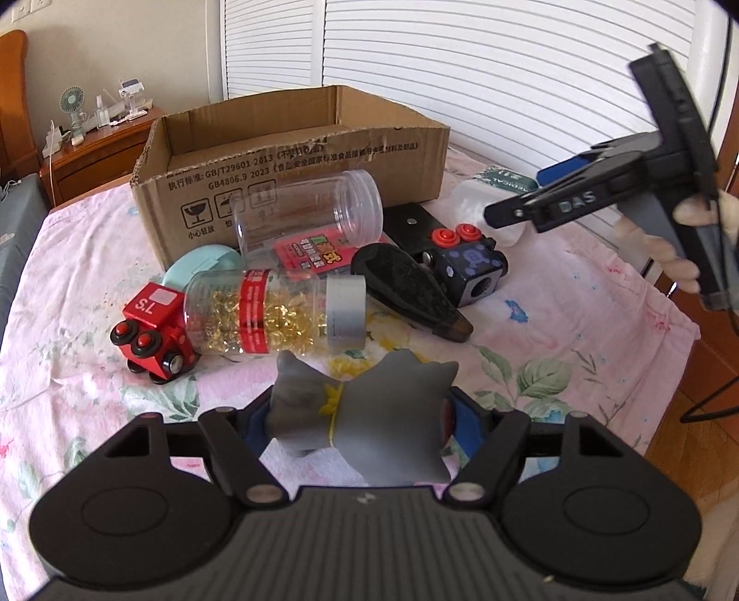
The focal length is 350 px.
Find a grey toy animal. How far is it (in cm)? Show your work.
Pixel: (381, 418)
Opposite edges: (270, 408), (443, 422)
Size in pixels = sqrt((443 - 270)**2 + (422 - 408)**2) = 174 px
True size ~ 6.4 cm
Depth = focal length * true size / size in pixels = 350 * 6.4 / 174 = 12.9 cm
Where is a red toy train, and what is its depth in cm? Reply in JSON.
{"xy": [150, 336], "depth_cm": 15.2}
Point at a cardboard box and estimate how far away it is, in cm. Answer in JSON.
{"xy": [203, 155], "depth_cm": 36.2}
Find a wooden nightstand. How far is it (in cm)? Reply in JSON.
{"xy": [109, 153], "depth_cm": 76.0}
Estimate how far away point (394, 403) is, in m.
0.12
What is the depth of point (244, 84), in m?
1.05
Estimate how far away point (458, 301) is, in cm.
21.5
